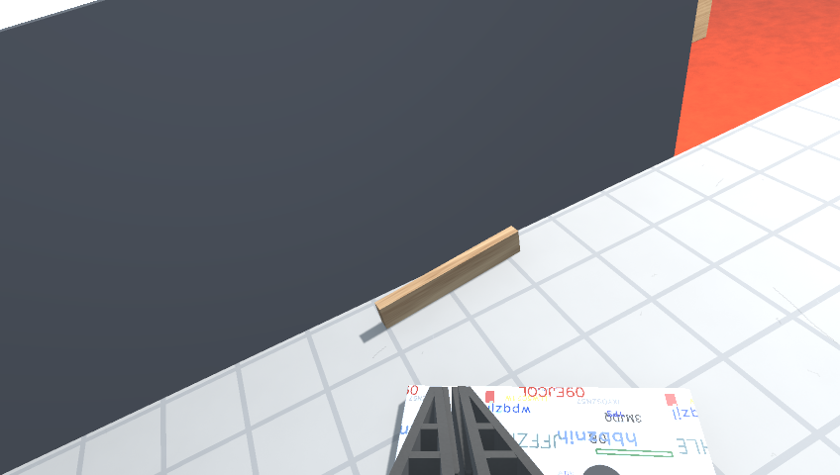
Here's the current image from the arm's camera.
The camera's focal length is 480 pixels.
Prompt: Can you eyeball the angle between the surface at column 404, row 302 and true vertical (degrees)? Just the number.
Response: 1

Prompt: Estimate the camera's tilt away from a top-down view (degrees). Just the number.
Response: 51

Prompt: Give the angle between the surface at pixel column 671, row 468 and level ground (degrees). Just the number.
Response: 0

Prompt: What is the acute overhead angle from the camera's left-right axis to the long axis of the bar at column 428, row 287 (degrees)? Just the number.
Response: 30

